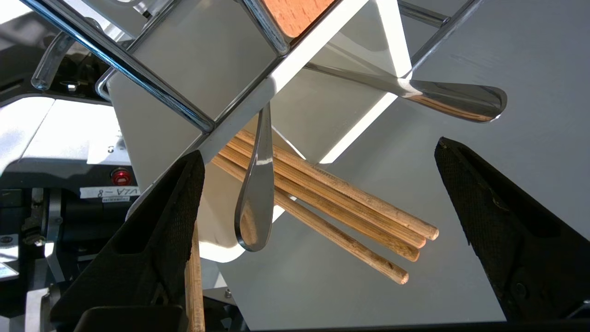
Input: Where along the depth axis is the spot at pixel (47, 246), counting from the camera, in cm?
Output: 49.7 cm
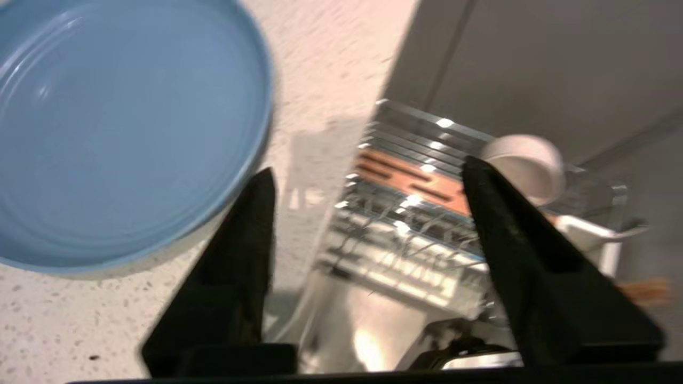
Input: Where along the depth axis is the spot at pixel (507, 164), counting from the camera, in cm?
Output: 45.4 cm
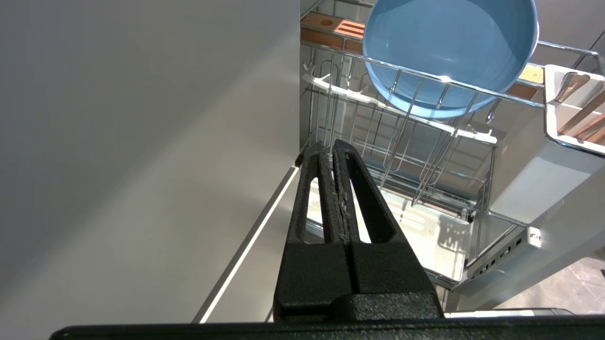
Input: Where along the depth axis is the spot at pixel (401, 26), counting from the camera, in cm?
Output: 41.2 cm
